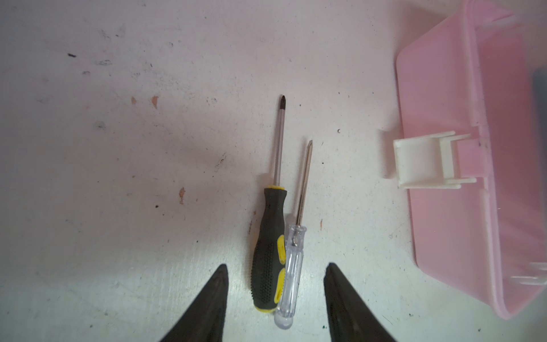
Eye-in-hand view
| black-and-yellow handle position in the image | (268, 251) |
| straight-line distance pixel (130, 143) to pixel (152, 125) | 1.7cm |
